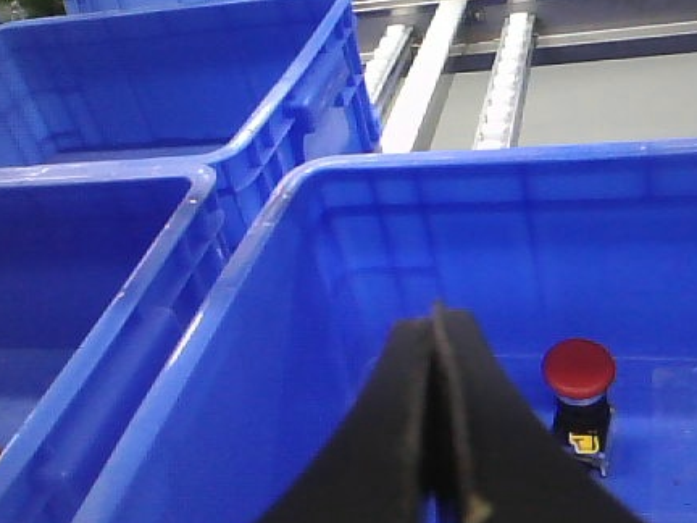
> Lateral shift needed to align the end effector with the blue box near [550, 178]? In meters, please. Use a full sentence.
The sideways correction needed to align the end effector with the blue box near [550, 178] is 0.071 m to the right.
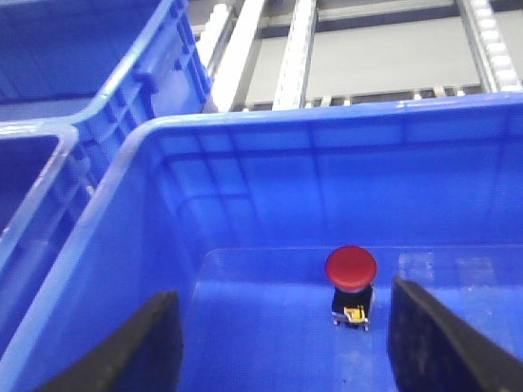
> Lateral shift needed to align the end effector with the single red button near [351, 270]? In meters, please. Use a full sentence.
The sideways correction needed to align the end effector with the single red button near [351, 270] is 0.053 m to the right.
